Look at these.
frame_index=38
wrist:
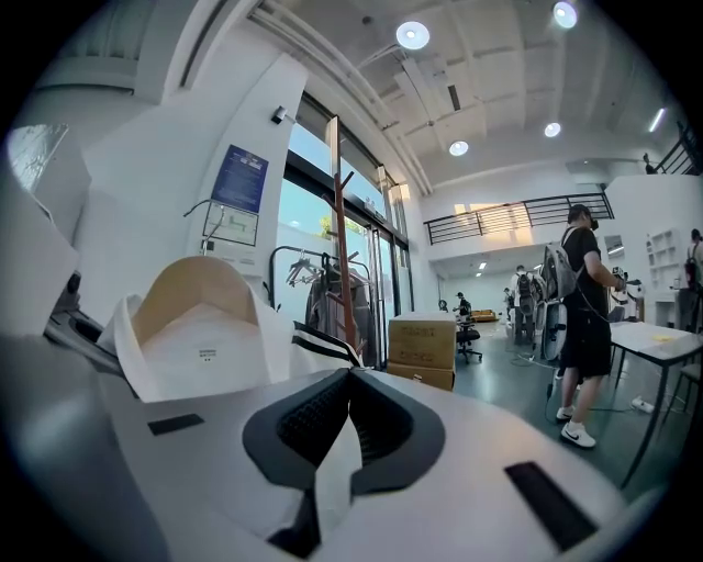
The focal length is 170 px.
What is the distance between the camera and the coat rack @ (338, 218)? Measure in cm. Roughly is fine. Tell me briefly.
Roughly 64 cm.
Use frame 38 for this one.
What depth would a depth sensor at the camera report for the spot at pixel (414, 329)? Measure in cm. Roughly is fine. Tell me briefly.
83 cm from the camera.
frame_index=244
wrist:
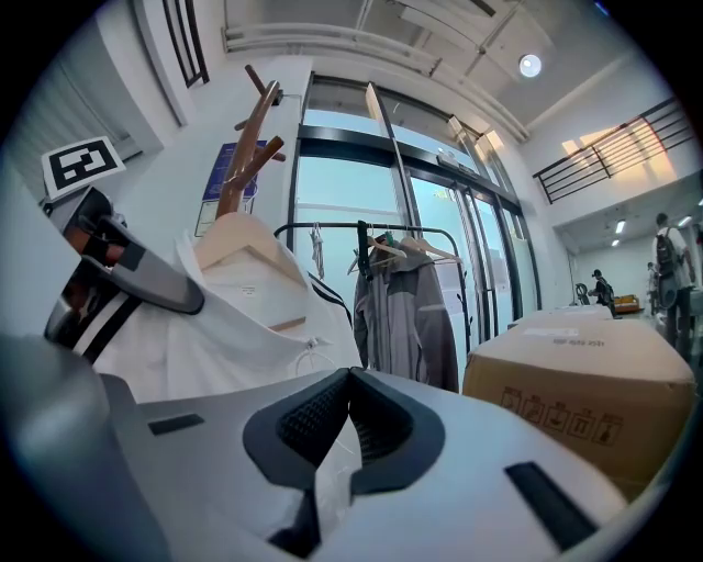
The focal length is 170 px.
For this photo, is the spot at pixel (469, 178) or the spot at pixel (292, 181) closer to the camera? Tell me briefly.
The spot at pixel (292, 181), it seems.
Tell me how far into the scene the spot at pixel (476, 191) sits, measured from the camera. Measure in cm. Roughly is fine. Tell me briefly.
The spot at pixel (476, 191) sits about 160 cm away.
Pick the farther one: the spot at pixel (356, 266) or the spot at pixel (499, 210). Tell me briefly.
I think the spot at pixel (499, 210).
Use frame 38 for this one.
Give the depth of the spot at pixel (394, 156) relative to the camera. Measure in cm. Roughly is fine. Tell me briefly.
Close to 335 cm.
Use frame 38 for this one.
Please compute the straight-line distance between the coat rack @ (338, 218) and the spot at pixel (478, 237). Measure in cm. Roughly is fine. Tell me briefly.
~514 cm
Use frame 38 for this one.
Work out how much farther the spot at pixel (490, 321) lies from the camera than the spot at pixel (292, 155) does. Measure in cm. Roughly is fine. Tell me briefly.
327 cm more distance.
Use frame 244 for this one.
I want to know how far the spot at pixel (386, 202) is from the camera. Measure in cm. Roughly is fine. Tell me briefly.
Depth: 130 cm.
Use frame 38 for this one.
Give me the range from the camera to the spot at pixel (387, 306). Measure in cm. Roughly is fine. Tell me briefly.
The camera is 280 cm from the spot at pixel (387, 306).
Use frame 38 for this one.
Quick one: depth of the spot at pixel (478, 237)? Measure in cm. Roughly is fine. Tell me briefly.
Approximately 402 cm.
